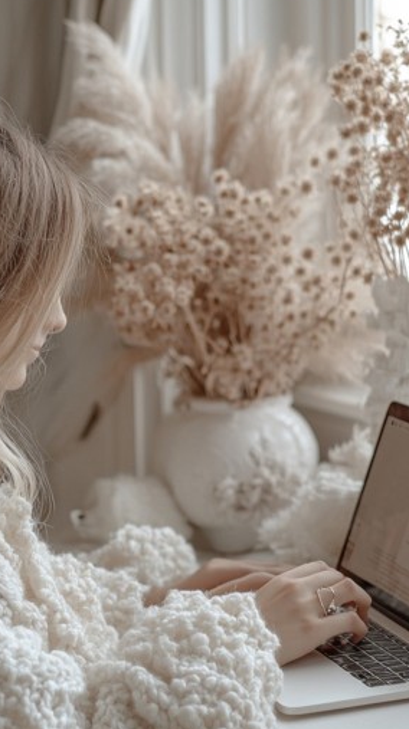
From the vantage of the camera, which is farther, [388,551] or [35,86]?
[35,86]

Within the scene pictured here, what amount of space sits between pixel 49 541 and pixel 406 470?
63 cm

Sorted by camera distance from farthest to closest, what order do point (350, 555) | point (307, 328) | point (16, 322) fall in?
point (307, 328)
point (350, 555)
point (16, 322)

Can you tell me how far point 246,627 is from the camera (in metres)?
0.99

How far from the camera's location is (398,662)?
1078mm

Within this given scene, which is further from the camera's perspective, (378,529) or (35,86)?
(35,86)

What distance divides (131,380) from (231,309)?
1.42 ft

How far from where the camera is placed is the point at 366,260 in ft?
4.66

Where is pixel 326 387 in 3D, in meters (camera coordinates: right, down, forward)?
(0.19, 0.04, 1.84)

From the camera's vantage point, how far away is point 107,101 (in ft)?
5.57

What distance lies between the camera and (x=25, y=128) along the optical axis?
1.14 m

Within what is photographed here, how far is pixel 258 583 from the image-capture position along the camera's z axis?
46.6 inches

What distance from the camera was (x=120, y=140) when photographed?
163 cm

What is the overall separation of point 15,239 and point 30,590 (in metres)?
0.32

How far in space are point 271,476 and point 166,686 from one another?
626mm

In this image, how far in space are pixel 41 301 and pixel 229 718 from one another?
40cm

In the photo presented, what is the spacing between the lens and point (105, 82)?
167 centimetres

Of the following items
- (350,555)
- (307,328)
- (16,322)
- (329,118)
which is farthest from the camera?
(329,118)

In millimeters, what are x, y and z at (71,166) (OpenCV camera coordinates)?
(-144, -215, 1304)

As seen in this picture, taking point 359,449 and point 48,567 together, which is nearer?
point 48,567

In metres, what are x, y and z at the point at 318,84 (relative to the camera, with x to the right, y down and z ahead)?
(0.16, -0.39, 1.66)

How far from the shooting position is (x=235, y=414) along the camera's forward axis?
1.56 m

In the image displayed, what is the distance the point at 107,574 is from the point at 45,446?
695 millimetres
